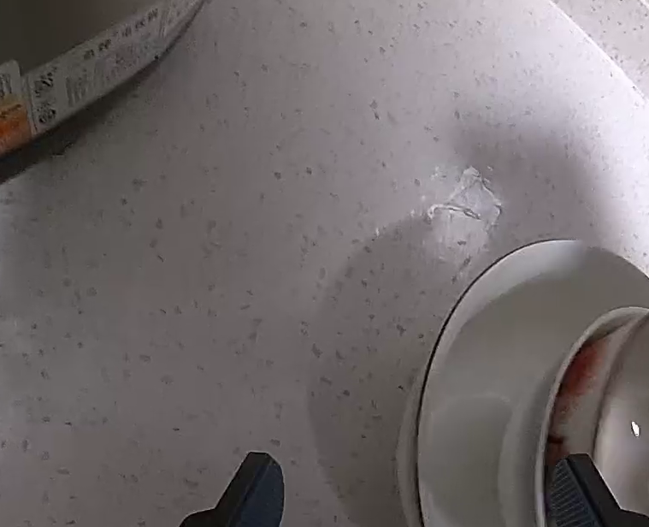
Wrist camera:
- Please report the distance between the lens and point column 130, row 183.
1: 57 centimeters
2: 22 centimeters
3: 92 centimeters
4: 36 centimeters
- 2
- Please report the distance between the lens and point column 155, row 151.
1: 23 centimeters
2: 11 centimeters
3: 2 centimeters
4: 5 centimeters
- 1
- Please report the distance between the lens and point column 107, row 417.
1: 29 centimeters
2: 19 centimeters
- 2
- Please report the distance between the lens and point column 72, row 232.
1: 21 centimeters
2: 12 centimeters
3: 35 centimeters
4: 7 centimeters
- 1
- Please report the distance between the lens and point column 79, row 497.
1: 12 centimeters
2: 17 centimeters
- 2
